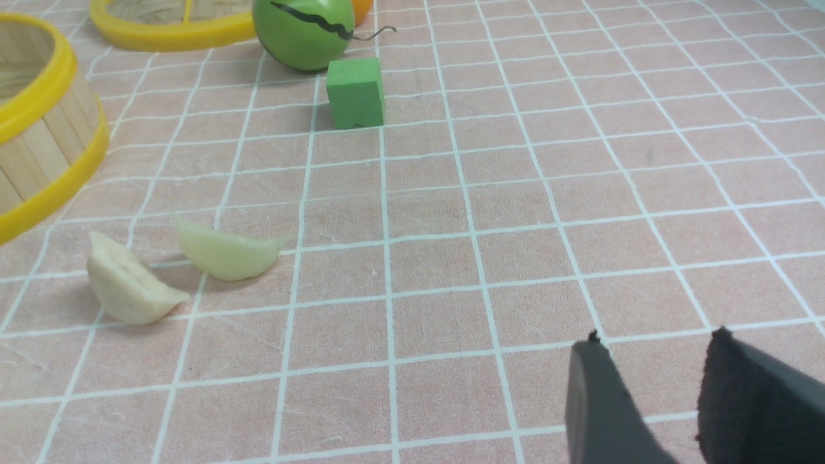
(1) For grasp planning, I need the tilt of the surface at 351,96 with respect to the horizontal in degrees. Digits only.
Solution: 90
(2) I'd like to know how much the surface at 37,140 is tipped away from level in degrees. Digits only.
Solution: 89
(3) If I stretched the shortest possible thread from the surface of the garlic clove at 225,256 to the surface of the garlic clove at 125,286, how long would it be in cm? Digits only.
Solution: 1.4
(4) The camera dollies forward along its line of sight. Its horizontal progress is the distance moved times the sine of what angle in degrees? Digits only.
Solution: 47
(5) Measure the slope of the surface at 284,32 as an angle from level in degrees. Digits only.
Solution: 87
